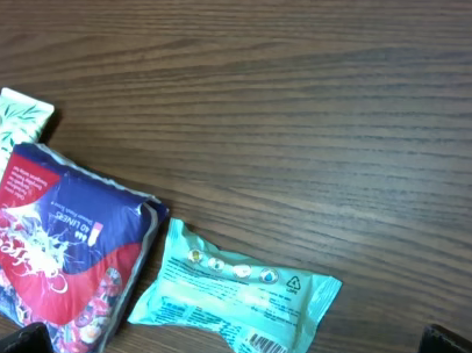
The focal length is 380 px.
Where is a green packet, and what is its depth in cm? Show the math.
Position in the image: (219, 293)
Opposite edges: (162, 264), (311, 341)
Size in pixels = sqrt((311 - 162)**2 + (341 - 264)**2) = 168 px
True size ~ 11.4 cm
Depth = focal length * true size / size in pixels = 380 * 11.4 / 168 = 25.8 cm
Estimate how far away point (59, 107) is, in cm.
35.2
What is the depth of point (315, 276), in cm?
25.4
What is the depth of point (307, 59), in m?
0.287
